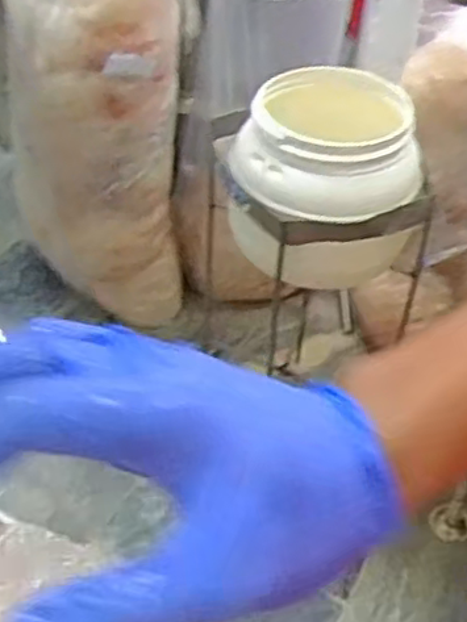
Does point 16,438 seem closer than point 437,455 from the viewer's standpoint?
Yes

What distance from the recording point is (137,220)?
1.50 meters

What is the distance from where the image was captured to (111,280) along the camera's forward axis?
1600 mm

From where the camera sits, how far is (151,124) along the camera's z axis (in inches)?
52.64

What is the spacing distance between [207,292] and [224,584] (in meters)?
1.53

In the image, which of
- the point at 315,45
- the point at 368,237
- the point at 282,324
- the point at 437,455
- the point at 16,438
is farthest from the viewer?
the point at 282,324

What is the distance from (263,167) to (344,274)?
0.632 feet

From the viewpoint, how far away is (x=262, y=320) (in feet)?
5.89

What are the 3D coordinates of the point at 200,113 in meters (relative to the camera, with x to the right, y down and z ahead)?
(-0.067, -0.404, 1.637)

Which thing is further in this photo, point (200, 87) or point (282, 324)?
point (282, 324)

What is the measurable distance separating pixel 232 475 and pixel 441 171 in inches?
52.95

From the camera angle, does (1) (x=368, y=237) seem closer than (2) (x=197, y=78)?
Yes

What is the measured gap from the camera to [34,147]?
1348mm

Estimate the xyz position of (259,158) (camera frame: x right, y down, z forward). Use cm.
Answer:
(3.5, -20.1, 105.3)

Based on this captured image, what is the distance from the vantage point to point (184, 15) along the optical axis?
1.22 m

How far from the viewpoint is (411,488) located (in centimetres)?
26.6

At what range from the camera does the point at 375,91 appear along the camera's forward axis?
1.18 m

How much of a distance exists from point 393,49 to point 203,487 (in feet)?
4.03

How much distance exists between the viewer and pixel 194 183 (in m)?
1.73

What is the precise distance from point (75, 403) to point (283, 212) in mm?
827

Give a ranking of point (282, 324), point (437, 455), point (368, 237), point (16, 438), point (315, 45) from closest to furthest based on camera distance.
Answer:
point (16, 438), point (437, 455), point (368, 237), point (315, 45), point (282, 324)

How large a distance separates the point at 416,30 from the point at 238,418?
1.20 metres

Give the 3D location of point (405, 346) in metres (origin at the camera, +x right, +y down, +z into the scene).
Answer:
(0.064, 0.013, 0.296)
